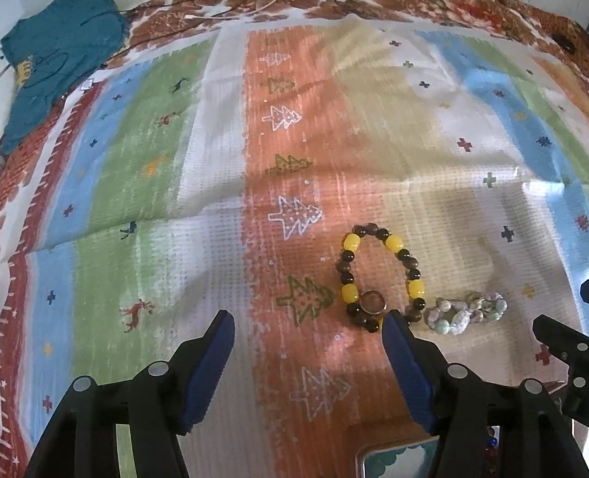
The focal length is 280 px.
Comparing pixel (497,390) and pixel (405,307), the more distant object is pixel (405,307).
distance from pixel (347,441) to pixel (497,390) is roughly 129 mm
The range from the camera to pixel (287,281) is 206 mm.
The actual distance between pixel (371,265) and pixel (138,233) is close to 195 mm.
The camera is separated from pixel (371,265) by 209 mm.
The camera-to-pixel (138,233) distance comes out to 216 mm.
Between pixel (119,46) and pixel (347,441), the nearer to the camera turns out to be pixel (347,441).
